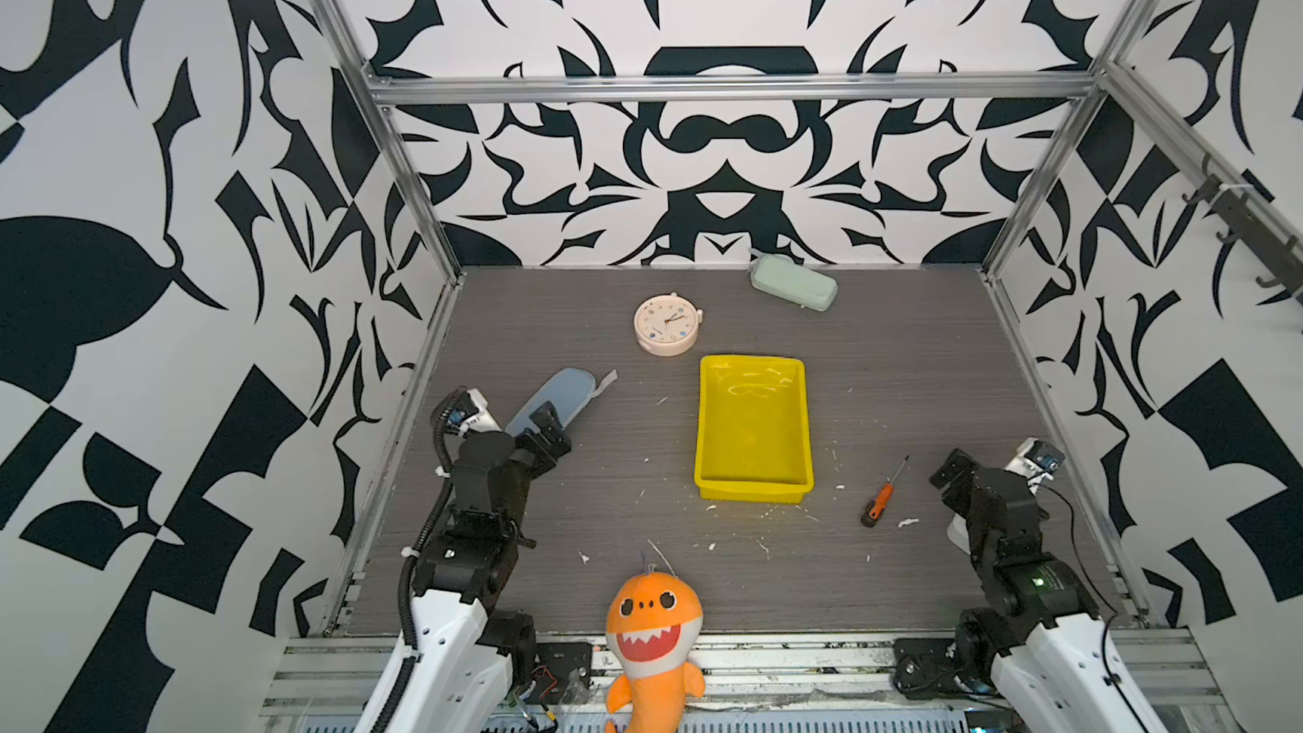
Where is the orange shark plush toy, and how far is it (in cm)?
(655, 619), 71.6 cm
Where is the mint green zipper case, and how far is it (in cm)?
(814, 289), 117.4 cm
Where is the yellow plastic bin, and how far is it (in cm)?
(753, 433), 99.4 cm
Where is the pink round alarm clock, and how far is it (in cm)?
(667, 325), 110.2 cm
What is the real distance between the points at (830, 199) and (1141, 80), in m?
0.51
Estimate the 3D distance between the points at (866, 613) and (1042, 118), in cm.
89.0
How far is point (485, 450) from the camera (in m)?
0.60
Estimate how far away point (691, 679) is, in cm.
71.2
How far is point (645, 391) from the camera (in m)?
1.04
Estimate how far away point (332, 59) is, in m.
0.90
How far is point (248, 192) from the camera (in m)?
0.73
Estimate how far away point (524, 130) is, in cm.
103.0
